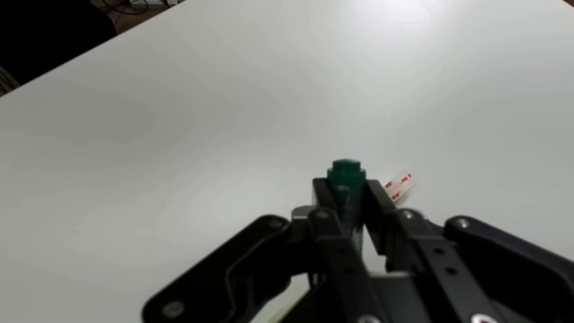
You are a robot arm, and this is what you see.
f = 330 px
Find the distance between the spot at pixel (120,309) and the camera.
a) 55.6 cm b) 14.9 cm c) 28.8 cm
c

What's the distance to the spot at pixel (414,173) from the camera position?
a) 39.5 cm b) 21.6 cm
a

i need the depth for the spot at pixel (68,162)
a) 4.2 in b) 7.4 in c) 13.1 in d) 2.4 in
c

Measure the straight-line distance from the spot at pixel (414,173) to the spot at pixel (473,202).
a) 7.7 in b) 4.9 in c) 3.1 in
c

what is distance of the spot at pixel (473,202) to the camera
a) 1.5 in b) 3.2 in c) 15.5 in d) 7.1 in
c

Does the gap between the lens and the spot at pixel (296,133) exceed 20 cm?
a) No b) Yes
b

